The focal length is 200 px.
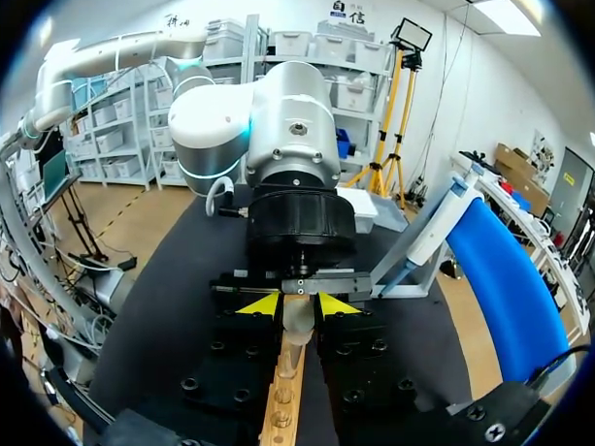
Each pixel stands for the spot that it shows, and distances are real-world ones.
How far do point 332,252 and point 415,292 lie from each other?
362 mm

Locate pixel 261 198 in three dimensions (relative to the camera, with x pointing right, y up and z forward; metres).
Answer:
(-0.020, 0.013, 0.110)

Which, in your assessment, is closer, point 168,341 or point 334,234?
point 334,234

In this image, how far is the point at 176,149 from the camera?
214 mm

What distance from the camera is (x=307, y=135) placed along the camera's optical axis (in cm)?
17.0

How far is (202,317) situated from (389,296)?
360 mm

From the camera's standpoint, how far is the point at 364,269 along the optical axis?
0.431m

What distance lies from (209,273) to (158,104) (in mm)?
2175

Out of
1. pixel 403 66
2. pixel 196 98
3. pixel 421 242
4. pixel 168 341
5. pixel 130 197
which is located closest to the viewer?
pixel 196 98

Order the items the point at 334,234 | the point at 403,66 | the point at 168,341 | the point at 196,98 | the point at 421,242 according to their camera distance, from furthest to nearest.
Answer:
the point at 403,66 → the point at 168,341 → the point at 421,242 → the point at 196,98 → the point at 334,234

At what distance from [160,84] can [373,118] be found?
7.946 ft

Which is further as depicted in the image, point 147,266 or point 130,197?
point 130,197

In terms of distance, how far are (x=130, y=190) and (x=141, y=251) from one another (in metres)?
1.370

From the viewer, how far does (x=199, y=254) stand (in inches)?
16.74

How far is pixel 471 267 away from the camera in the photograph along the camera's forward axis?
0.155 m

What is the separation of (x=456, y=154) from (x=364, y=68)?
139.8 cm

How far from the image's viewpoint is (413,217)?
2.024 metres

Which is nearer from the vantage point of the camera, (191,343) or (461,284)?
(191,343)

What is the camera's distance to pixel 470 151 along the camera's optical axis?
190.8cm

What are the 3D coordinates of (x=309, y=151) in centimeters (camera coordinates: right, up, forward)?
(1.0, 6.0, 16.5)

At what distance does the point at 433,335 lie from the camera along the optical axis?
28.9 cm

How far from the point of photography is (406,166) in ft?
7.164

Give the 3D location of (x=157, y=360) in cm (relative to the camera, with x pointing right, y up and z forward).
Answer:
(-23.3, -22.9, 22.2)
